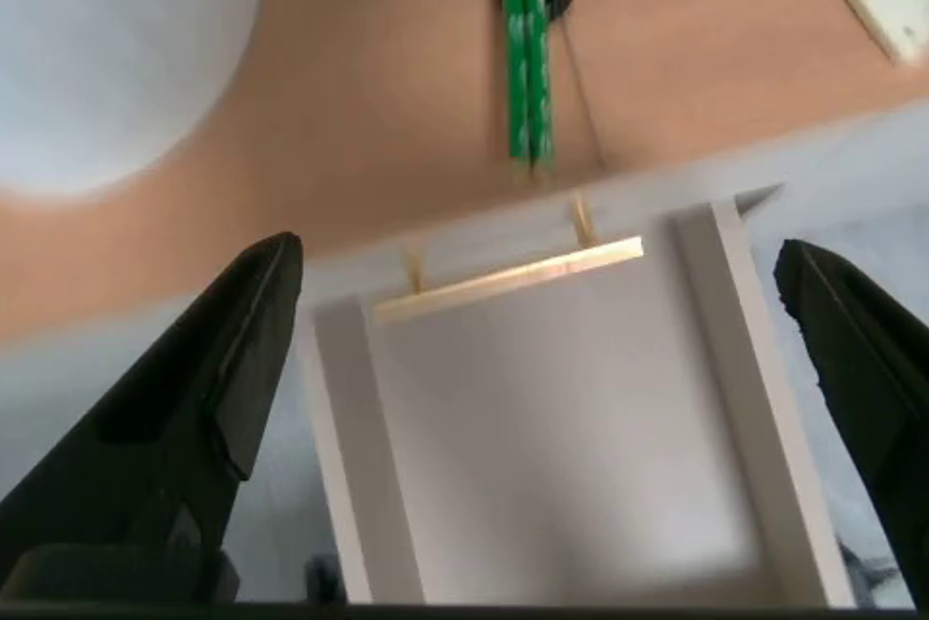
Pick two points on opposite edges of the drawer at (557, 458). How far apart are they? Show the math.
Physical span ≈ 37.1 cm
Opposite edges: (333, 514), (793, 401)
Span in pixels = sqrt((793 - 333)^2 + (514 - 401)^2) = 474 px
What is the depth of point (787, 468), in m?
0.491
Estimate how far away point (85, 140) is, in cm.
20.4
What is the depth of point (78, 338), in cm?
23.9
